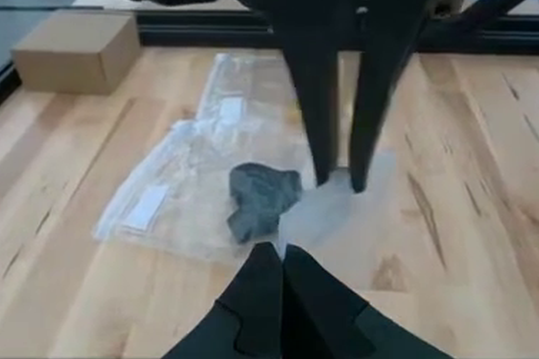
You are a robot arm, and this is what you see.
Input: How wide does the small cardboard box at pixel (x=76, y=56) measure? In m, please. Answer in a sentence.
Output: The small cardboard box at pixel (x=76, y=56) has a width of 0.138m.
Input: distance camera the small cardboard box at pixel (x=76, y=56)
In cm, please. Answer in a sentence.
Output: Relative to the camera, the small cardboard box at pixel (x=76, y=56) sits at a depth of 48.3cm.
